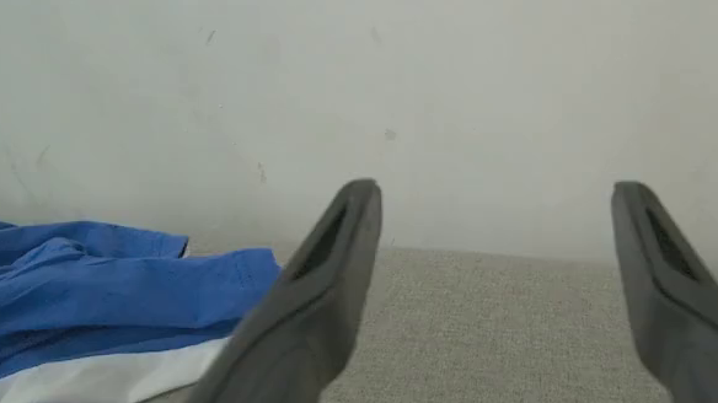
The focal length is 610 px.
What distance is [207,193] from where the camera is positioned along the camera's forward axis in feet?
2.068

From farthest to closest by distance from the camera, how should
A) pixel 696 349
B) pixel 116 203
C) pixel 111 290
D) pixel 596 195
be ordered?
pixel 116 203 > pixel 596 195 > pixel 111 290 > pixel 696 349

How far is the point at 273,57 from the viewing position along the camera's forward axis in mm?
532

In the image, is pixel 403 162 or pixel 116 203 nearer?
pixel 403 162

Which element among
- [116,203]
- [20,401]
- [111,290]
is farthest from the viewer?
[116,203]

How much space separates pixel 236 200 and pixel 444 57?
25.5 centimetres

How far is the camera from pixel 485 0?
45.1 cm

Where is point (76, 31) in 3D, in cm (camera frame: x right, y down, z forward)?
(-24.1, -15.0, 57.5)

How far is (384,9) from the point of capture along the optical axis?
0.480 metres

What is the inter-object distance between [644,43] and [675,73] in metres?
0.035

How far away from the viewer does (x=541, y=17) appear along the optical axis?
0.444 meters

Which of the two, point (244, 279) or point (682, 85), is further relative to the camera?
point (682, 85)

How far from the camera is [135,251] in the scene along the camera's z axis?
1.343ft

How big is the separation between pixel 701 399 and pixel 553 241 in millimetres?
500

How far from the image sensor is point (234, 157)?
599 millimetres

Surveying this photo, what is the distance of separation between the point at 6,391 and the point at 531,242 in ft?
1.289

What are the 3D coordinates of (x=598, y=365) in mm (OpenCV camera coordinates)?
(126, 89, 318)

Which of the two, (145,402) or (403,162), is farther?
(403,162)

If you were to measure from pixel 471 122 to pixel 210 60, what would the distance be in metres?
0.230

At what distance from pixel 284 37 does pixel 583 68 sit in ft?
0.816

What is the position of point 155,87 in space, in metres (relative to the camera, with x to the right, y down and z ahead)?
(-0.177, -0.103, 0.583)

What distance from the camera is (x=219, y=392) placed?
7.6 cm

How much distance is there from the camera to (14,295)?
0.338 m
